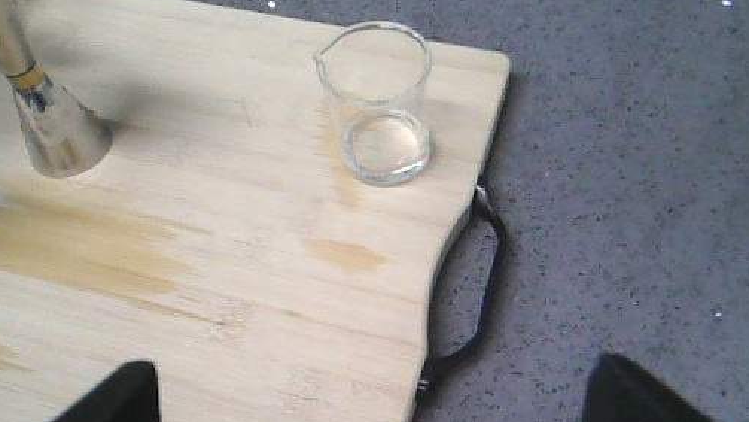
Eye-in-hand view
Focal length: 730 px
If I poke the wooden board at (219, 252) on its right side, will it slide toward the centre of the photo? no
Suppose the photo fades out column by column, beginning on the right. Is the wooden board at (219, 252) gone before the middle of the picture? no
